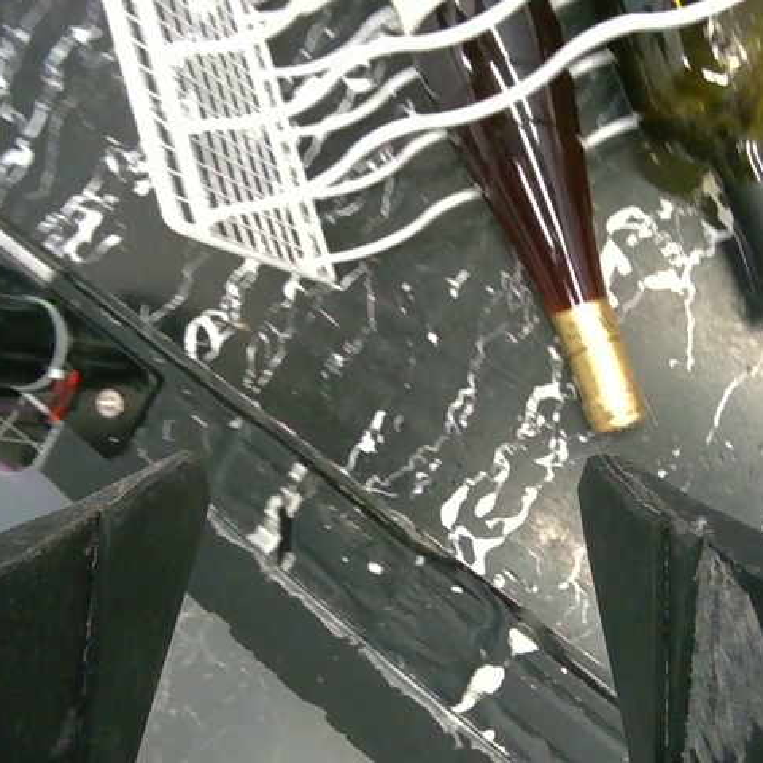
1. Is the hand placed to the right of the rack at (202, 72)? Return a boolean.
True
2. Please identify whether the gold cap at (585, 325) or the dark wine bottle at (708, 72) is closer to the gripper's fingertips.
gold cap
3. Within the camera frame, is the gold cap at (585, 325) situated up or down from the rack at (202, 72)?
down
